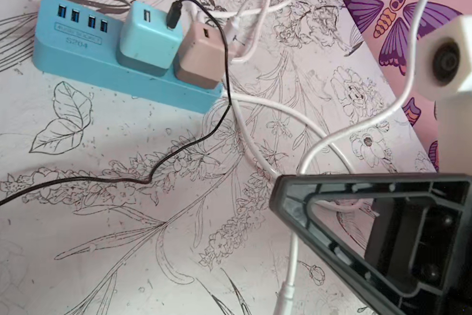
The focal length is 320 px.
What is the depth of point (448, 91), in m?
0.156
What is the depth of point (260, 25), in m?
0.441
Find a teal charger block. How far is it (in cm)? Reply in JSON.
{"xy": [148, 44], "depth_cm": 25.5}
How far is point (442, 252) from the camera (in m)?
0.136
